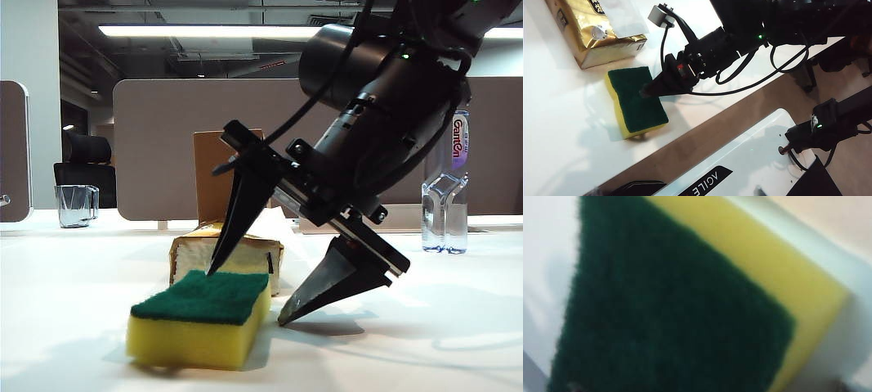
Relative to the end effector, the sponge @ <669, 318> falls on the left.
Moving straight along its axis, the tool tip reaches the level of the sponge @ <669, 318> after 1 cm.
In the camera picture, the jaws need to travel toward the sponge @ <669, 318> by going up.
